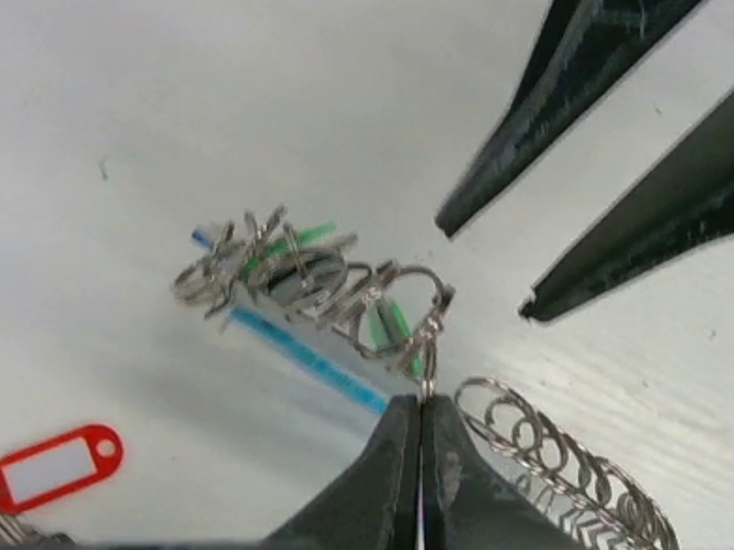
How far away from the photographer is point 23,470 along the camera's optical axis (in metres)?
0.275

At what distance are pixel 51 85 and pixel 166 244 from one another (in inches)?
3.21

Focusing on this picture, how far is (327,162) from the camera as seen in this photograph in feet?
1.028

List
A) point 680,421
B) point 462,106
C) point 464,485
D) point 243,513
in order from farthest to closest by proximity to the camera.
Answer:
point 462,106
point 680,421
point 243,513
point 464,485

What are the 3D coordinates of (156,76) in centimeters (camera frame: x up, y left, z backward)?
(8.2, 8.7, -31.6)

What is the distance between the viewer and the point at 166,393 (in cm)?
28.7

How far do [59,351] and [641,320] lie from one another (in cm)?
23.7

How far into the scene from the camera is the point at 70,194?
0.302 metres

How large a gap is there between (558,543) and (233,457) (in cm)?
22.6

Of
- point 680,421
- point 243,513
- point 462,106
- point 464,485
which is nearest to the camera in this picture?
point 464,485

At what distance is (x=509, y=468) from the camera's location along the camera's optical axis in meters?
0.289

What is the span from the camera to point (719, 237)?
120 millimetres

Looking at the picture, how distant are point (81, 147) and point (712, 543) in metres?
0.306

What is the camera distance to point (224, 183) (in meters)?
0.308

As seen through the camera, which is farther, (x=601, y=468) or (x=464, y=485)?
(x=601, y=468)

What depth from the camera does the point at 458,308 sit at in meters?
0.303

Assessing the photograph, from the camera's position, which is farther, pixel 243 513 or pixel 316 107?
pixel 316 107

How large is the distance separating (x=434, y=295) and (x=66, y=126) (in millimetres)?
163

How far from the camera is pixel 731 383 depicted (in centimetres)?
30.5

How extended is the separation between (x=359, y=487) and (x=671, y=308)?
0.256 m

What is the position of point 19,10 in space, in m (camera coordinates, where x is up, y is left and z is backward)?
(0.108, 0.142, -0.318)

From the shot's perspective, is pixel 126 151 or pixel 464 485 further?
pixel 126 151

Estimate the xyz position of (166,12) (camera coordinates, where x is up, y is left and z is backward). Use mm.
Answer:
(111, 84, -323)
